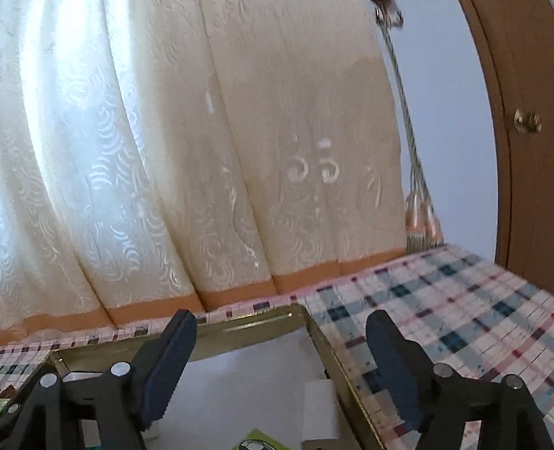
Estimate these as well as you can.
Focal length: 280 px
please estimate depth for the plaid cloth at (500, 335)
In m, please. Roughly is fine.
About 0.18 metres
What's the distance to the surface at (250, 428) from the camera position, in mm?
About 160 millimetres
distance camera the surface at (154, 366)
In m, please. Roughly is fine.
About 0.07 metres
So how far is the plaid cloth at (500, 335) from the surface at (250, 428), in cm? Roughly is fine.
About 24 centimetres
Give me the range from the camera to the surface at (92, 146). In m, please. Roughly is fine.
About 0.25 metres
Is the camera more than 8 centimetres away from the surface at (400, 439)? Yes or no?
Yes
